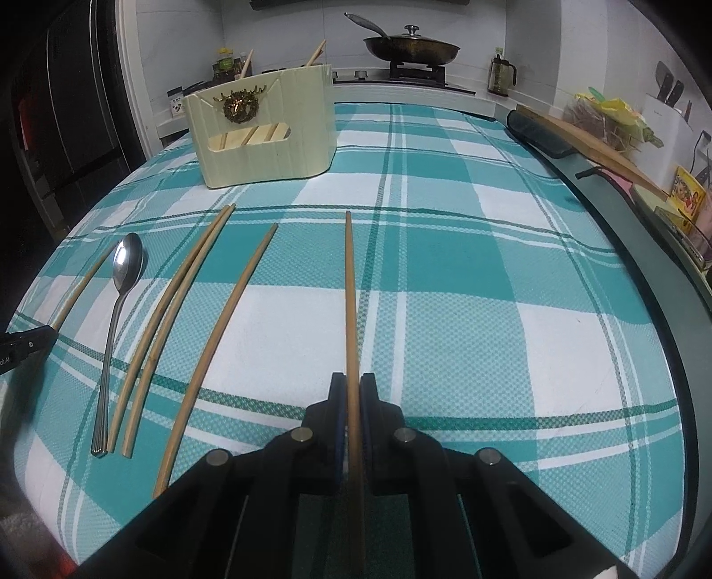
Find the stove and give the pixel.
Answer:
(416, 71)

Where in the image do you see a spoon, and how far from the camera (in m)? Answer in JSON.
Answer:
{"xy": [116, 321], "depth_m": 0.157}

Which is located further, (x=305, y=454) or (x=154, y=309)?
(x=154, y=309)

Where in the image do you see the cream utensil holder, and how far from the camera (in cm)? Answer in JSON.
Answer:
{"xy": [263, 138], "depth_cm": 23.3}

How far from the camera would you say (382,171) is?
10.87 inches

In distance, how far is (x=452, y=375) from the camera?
0.129 m

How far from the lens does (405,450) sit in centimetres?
6.8

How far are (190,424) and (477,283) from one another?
0.191 meters

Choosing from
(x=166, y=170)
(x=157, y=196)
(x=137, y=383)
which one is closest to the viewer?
(x=137, y=383)

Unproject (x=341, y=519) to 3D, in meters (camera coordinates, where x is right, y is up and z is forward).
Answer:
(-0.004, -0.088, 0.089)

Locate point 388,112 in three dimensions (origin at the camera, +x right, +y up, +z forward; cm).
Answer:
(8.1, 43.2, 48.8)

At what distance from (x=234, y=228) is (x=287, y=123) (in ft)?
0.391

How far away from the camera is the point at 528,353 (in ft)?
0.433

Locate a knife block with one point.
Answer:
(668, 111)

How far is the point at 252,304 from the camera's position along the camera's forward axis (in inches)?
6.45

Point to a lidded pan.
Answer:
[411,48]

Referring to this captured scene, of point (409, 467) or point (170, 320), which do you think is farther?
point (170, 320)

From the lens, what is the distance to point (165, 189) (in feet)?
1.012

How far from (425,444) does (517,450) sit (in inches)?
2.88

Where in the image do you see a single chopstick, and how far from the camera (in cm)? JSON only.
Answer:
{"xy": [212, 343], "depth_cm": 14.2}

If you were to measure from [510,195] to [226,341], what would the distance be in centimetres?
30.3

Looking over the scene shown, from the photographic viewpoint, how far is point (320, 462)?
6.5 centimetres

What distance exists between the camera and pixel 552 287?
16.2cm
